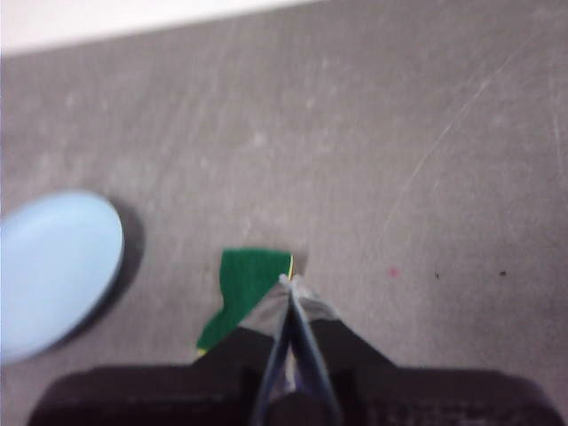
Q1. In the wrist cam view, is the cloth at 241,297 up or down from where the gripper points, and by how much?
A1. 12.2 centimetres down.

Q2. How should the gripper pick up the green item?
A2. Close the jaws gently on an edge or a raised fold of it, then lift slowly.

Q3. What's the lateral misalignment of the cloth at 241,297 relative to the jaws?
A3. 4.2 centimetres left.

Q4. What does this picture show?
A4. A robot gripper is over a worn grey-brown surface, with a piece of green material near its tips and a pale blue, round-edged dish partly in view on the left.

